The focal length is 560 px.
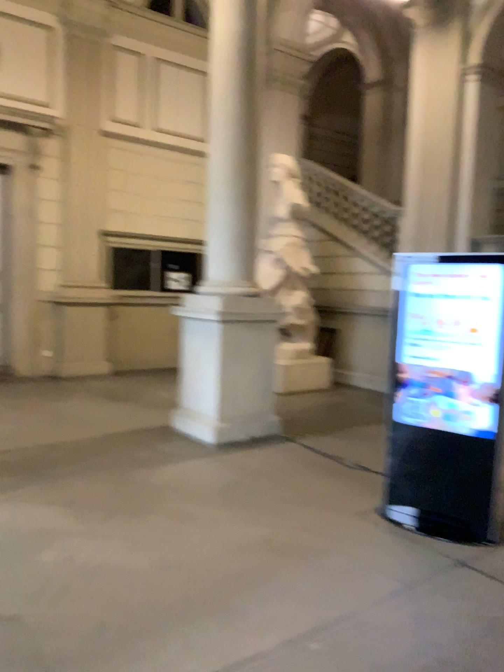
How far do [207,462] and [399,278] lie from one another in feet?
7.55

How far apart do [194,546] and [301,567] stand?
65 cm

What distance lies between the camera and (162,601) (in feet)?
9.01

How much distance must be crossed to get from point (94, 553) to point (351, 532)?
1579 mm

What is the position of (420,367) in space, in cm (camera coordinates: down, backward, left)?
(23, -382, -114)

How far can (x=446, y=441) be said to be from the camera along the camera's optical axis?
370 centimetres

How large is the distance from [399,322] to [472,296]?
1.70ft

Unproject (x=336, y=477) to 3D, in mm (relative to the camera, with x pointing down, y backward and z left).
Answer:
(1174, -4594, -678)

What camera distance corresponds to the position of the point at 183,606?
2711 mm

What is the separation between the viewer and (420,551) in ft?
11.1

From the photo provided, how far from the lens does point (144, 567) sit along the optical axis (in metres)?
3.06

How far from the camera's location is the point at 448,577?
3.09 m

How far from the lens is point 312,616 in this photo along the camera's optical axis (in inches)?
105

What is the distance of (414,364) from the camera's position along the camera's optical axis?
12.6 feet

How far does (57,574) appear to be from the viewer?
9.68ft

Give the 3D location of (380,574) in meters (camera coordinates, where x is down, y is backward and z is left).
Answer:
(1.32, -3.08, -0.70)
